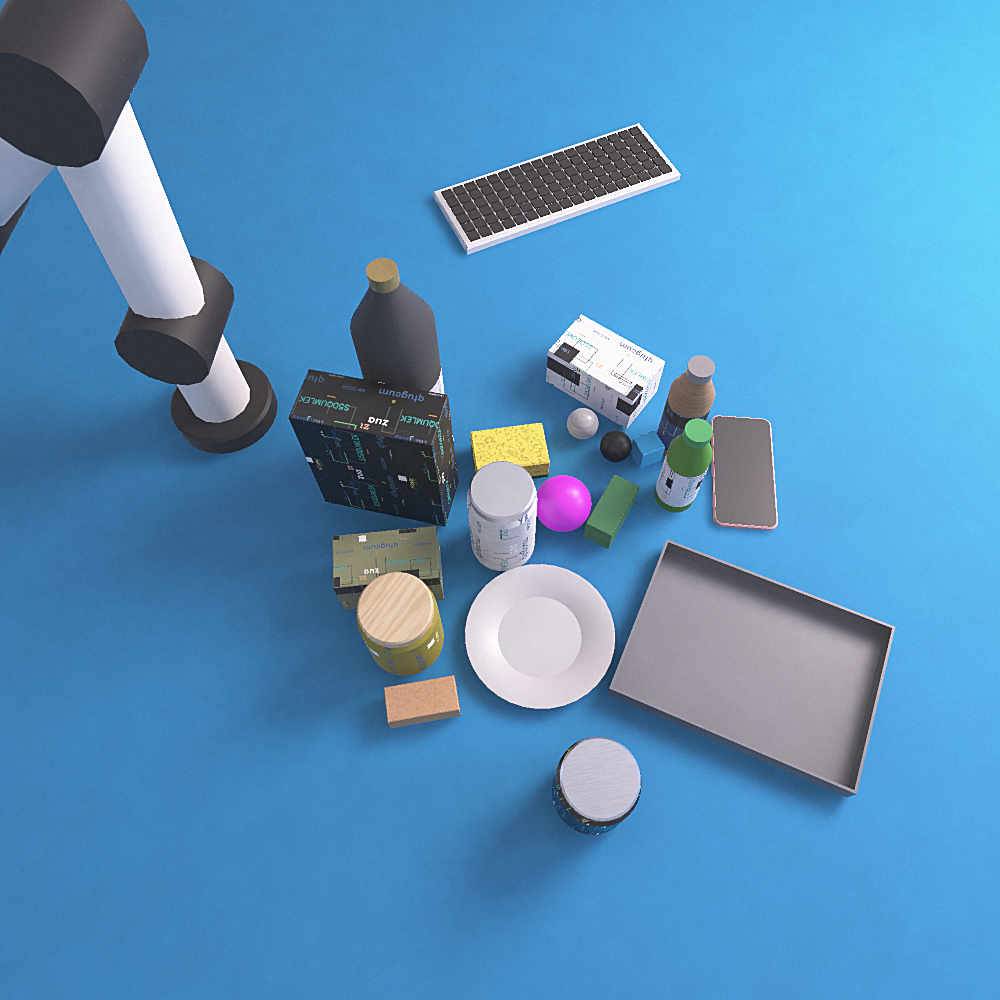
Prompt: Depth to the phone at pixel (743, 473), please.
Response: Approximately 1006 mm

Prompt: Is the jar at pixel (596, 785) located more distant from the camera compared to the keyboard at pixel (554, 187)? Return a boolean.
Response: False

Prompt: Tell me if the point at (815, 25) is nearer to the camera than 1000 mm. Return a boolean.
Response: False

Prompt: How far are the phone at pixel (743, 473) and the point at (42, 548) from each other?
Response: Approximately 861 mm

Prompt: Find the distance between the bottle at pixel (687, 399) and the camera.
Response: Approximately 919 mm

